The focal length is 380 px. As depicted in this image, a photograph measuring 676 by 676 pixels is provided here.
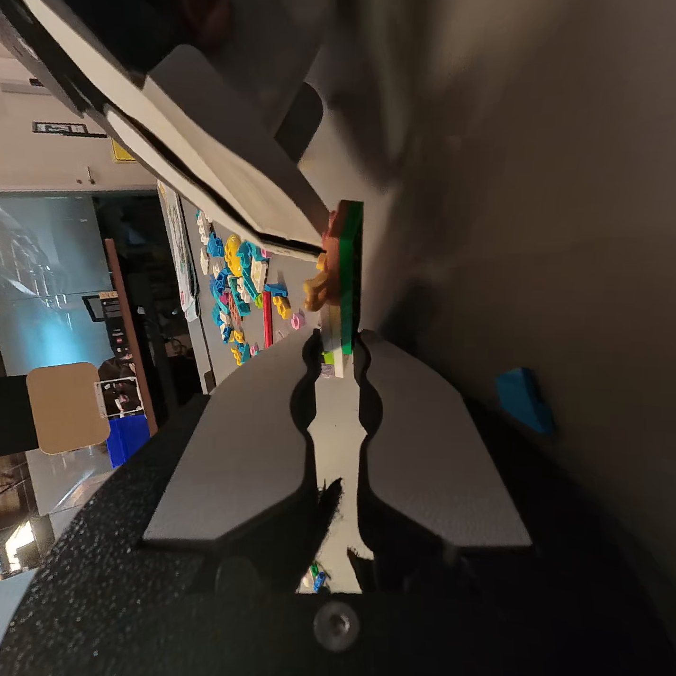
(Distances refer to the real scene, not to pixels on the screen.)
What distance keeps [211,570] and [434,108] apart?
0.373 ft

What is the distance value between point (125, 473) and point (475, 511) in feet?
0.219

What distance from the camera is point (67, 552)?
0.193 feet

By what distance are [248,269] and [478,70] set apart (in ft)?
0.660

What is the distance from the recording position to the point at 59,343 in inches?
134.05

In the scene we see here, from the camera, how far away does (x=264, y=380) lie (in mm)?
100

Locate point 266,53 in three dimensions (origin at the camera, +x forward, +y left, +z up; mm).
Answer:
(100, 18, 70)

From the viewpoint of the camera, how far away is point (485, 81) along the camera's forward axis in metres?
0.088

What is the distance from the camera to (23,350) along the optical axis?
328.4 cm

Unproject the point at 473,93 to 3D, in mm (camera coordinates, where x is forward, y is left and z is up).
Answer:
(91, -31, 55)

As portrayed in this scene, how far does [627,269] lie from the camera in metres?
0.068

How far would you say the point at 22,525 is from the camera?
1.414 meters

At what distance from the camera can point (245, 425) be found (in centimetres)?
8.5

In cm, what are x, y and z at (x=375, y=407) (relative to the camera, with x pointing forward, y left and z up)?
(9.4, -0.9, -1.8)

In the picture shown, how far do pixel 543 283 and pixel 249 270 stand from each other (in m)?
0.215

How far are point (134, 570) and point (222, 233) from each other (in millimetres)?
306

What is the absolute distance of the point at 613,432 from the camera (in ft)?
0.243

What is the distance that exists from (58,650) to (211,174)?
0.321 ft
